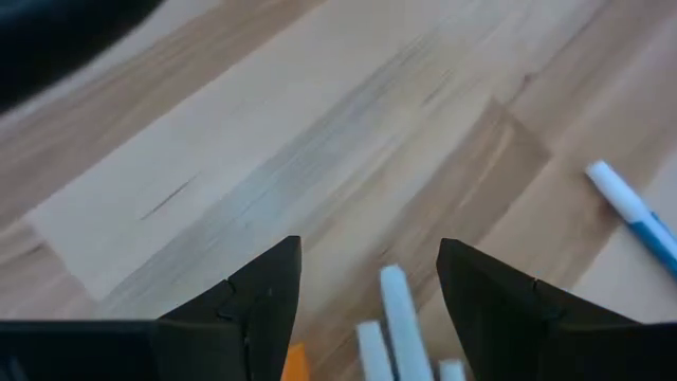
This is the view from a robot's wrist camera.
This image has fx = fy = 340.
Estimate the distance from the camera to the blue marker seen at (647, 227).
(A) 12.6 in
(B) 6.0 in
(C) 26.6 in
Answer:
B
Horizontal alignment with the blue marker seen at (647, 227) requires moving which way, left or right?
(A) left
(B) right
Answer:
B
Align with the pale white marker seen at (409, 340): left or right?
(A) left
(B) right
Answer:
B
What is the vertical displacement of the pale white marker seen at (409, 340) from the gripper axis in the gripper frame?
(A) down 1.5 in
(B) up 1.5 in
Answer:
A
From where this photo was taken, how far away is the pale white marker seen at (409, 340)?
(A) 10.0 in
(B) 4.9 in
(C) 40.7 in
(D) 20.2 in
Answer:
B
